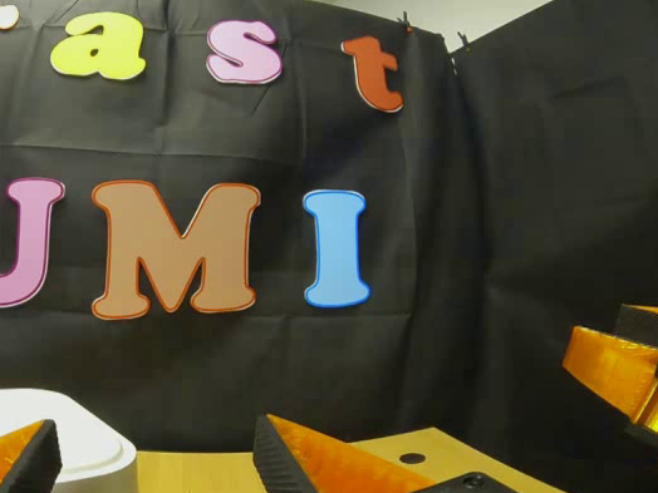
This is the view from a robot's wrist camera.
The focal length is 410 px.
The camera is separated from the spot at (x=187, y=272) by 28.3 inches.
In this image, the depth of the spot at (x=302, y=64) is roughly 34.7 inches.
Measured from the camera, the spot at (x=433, y=44) is 40.3 inches away.
Relative to the camera, the spot at (x=86, y=365) sits at a depth of 24.5 inches.
The spot at (x=0, y=245) lies at roughly 21.7 inches from the camera.
